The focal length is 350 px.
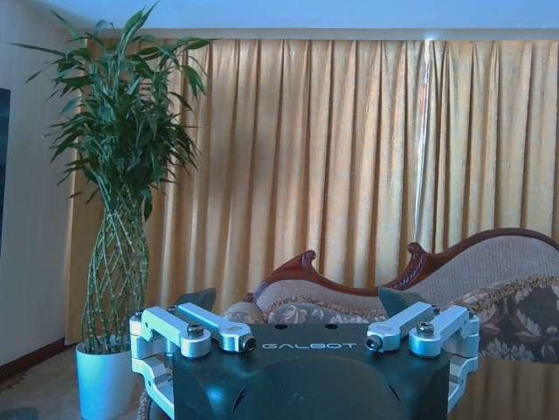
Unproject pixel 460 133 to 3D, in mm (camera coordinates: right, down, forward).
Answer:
(1246, -563, 2375)

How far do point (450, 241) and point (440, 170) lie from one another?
1.617ft

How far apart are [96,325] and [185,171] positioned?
1.173 meters

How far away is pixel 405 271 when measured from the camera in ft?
6.099

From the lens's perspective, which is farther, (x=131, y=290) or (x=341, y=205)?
(x=341, y=205)

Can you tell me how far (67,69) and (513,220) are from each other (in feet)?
9.783

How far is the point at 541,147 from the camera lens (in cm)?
231.9

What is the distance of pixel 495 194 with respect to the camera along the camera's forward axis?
234.8 cm

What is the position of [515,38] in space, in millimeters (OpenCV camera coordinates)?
(1587, -1193, 2310)

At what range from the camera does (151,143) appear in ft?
5.905

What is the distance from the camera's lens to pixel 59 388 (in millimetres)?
2013

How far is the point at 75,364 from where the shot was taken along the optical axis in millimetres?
2261

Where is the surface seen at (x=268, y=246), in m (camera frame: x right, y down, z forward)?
(-0.090, 0.228, 2.481)

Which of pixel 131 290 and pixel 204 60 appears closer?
pixel 131 290

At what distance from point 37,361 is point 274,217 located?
6.172 feet

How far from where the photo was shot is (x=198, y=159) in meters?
2.527

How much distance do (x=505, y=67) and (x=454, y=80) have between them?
0.353 m

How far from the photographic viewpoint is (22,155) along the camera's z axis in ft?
7.034

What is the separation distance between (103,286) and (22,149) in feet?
3.633

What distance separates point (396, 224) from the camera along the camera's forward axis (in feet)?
7.700
